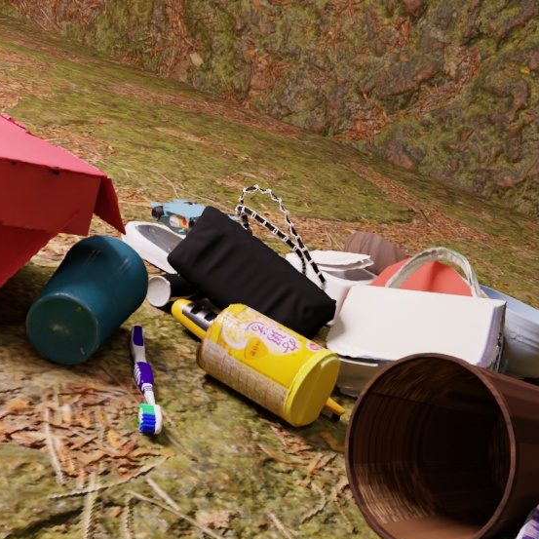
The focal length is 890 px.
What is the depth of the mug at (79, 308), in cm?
72.4
